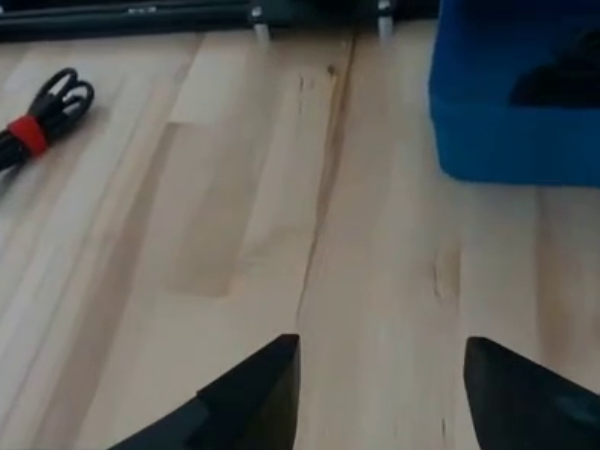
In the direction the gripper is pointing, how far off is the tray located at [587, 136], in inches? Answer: Close to 7.2 inches.
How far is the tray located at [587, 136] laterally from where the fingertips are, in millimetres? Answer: My estimate is 121 millimetres right.
